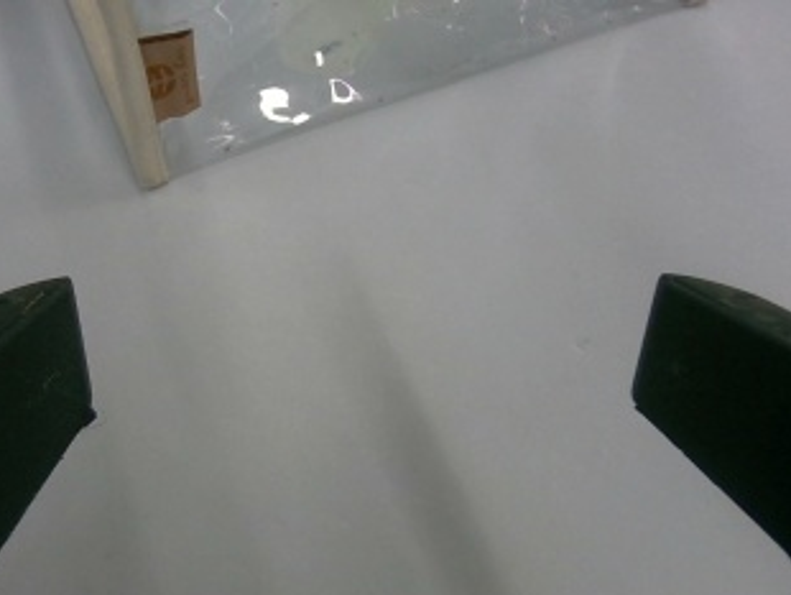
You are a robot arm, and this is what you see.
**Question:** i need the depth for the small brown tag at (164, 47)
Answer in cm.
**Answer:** ~16.8cm.

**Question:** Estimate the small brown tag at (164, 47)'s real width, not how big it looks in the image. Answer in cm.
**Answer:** ~1.5cm.

